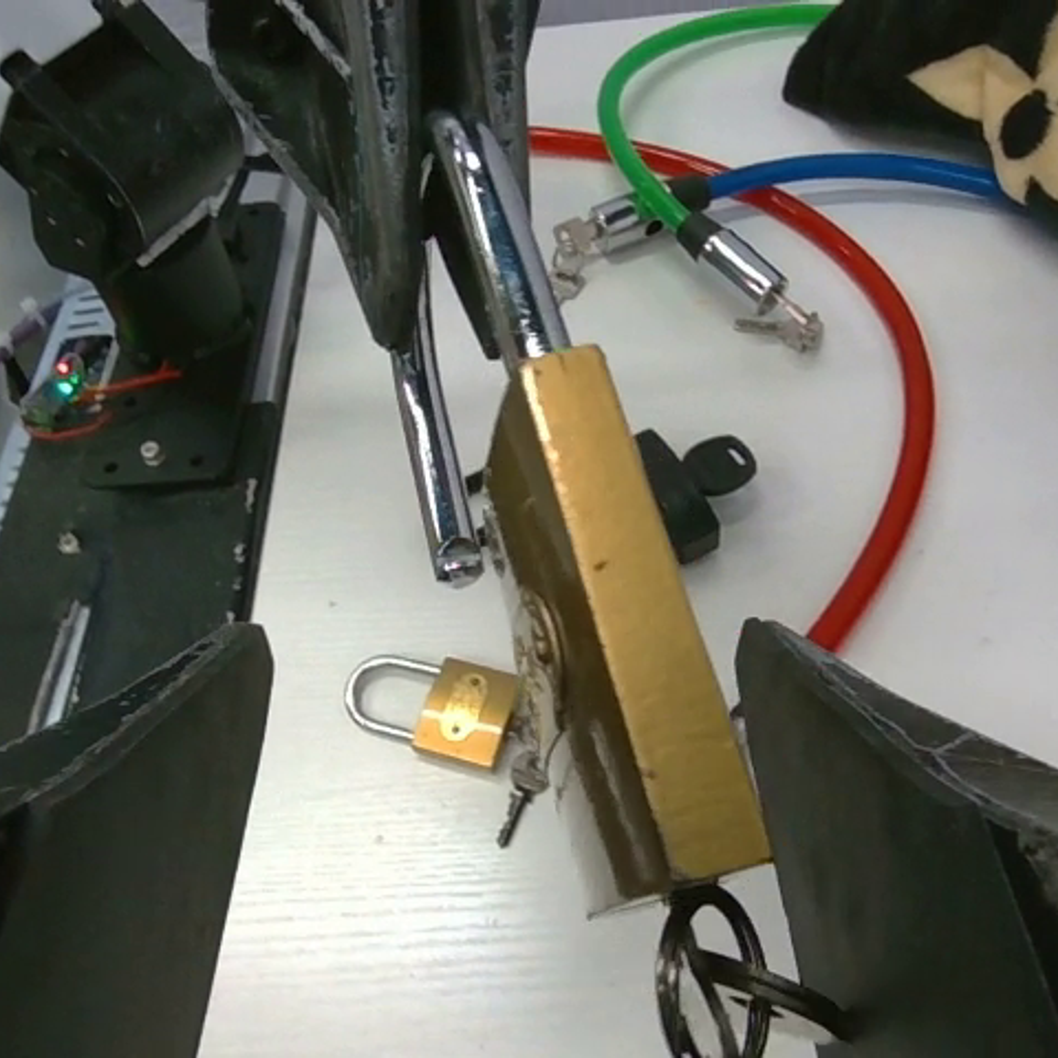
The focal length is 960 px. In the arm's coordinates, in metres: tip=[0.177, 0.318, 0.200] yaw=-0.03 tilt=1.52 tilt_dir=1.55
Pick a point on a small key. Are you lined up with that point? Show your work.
Small key: pixel (521, 799)
Spot straight below the gripper: (503, 639)
Offset right in the picture ≈ -0.010 m
Offset up in the picture ≈ 0.045 m (as if seen from straight overhead; perspective puts the point's pixel below the landing spot)
Picture right, in the arm's axes = (cos(yaw), sin(yaw)) = (cos(-0.03), sin(-0.03)) = (1.000, -0.030)
Picture up, in the arm's axes = (-sin(yaw), cos(yaw)) = (0.030, 1.000)
Move = offset right * picture right + offset up * picture up = -0.010 * (1.000, -0.030) + 0.045 * (0.030, 1.000) = (-0.009, 0.045) m
New position = tip + move = (0.177, 0.318) + (-0.009, 0.045) = (0.168, 0.363) m
Distance to move = sqrt((-0.009)^2 + 0.045^2) = 0.046 m
Lined up (within 0.02 m)? 0.046 >= 0.02, so no
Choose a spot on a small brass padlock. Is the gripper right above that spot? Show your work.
Small brass padlock: pixel (468, 706)
Spot straight below the gripper: (503, 639)
Offset right in the picture ≈ -0.028 m
Offset up in the picture ≈ 0.076 m (as if seen from straight overhead; perspective puts the point's pixel below the landing spot)
Picture right, in the arm's axes = (cos(yaw), sin(yaw)) = (cos(-0.03), sin(-0.03)) = (1.000, -0.030)
Picture up, in the arm's axes = (-sin(yaw), cos(yaw)) = (0.030, 1.000)
Move = offset right * picture right + offset up * picture up = -0.028 * (1.000, -0.030) + 0.076 * (0.030, 1.000) = (-0.026, 0.077) m
New position = tip + move = (0.177, 0.318) + (-0.026, 0.077) = (0.151, 0.395) m
Distance to move = sqrt((-0.026)^2 + 0.077^2) = 0.081 m
Lined up (within 0.02 m)? 0.081 >= 0.02, so no
